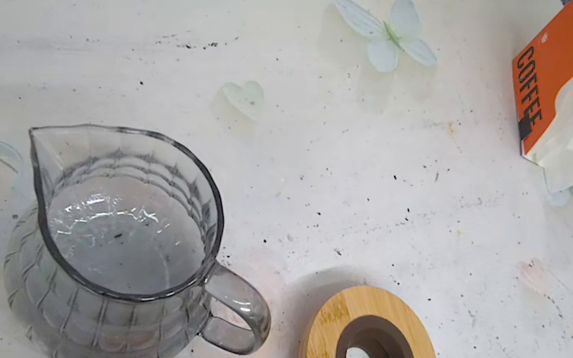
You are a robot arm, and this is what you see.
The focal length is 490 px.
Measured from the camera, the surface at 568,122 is 47 cm away.
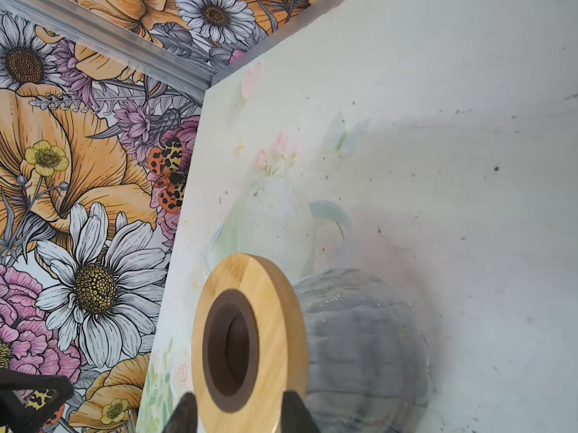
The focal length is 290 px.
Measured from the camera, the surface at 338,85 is 29 cm away.
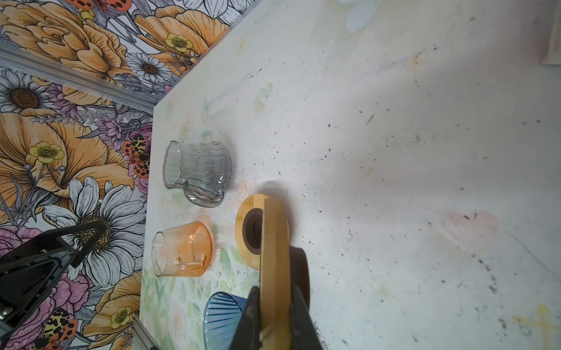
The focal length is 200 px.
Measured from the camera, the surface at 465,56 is 17 cm away.
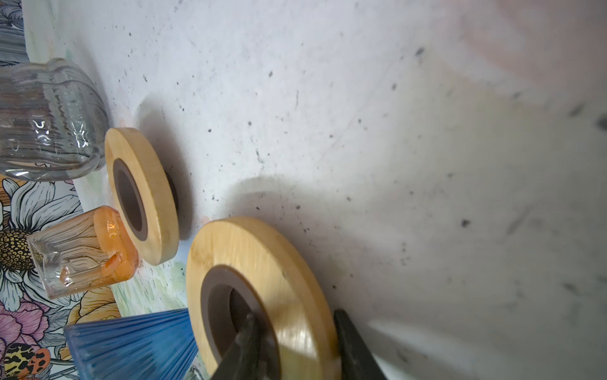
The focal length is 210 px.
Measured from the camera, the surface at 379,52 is 6 cm away.
